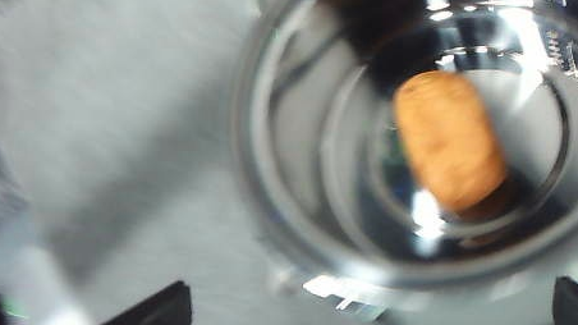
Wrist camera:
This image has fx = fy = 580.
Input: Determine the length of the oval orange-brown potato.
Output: 8.5 centimetres.
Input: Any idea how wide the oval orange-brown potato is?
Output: 5.0 centimetres.
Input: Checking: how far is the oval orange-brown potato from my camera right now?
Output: 32.2 centimetres.
